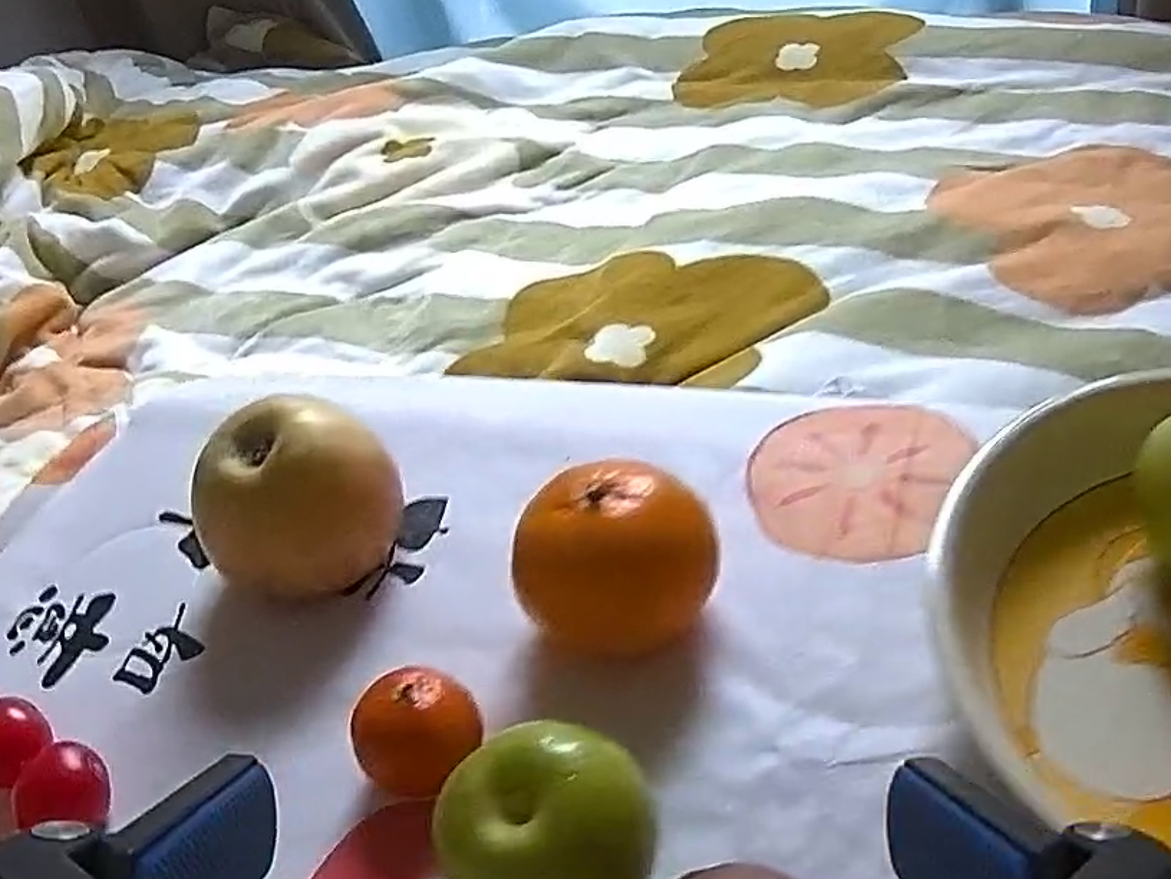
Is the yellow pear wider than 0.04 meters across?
Yes.

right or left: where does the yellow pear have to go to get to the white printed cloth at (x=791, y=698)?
right

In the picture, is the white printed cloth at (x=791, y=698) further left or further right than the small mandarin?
right

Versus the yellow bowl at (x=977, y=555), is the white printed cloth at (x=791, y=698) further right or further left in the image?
left

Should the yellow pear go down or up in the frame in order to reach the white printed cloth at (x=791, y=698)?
down

